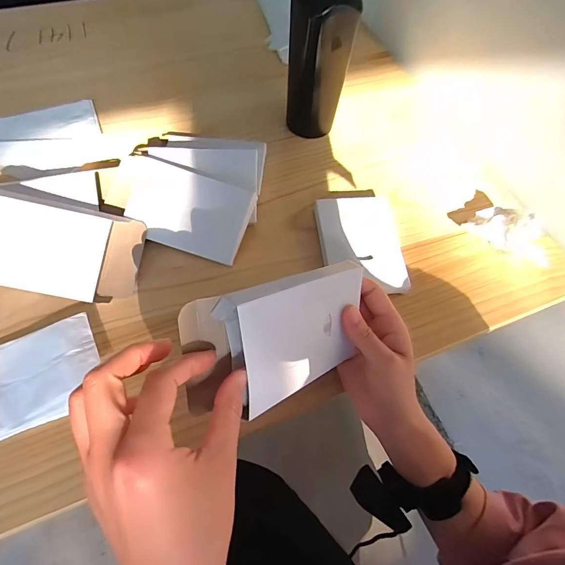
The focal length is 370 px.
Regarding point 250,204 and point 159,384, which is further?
point 250,204

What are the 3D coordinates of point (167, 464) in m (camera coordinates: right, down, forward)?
(-0.056, 0.089, 0.183)

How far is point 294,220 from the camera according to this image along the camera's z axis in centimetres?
46.0

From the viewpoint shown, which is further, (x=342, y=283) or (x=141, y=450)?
(x=342, y=283)

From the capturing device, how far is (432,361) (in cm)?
83.3

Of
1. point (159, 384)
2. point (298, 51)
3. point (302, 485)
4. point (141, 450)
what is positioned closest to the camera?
point (141, 450)

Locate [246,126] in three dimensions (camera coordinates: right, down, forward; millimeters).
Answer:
(-52, -225, 539)

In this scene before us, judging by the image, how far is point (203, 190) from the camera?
0.41 metres

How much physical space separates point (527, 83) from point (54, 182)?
1.921 feet

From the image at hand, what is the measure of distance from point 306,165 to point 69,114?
1.091ft

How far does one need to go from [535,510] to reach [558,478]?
0.36 meters

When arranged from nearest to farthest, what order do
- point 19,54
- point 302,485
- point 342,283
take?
point 342,283, point 19,54, point 302,485

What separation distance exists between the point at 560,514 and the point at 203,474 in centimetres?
30.8

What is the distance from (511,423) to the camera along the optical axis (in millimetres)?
659

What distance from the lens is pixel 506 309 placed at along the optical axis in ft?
1.35

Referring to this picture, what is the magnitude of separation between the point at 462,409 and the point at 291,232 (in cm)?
59.0

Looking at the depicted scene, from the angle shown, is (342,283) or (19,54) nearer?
(342,283)

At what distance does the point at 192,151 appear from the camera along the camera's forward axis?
16.95 inches

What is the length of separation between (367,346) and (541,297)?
0.880 feet

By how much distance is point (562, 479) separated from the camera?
595 millimetres

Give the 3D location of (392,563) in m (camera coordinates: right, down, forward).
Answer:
(0.225, 0.575, 0.760)

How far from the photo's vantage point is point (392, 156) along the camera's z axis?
51.7 centimetres

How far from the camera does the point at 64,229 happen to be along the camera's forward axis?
383mm
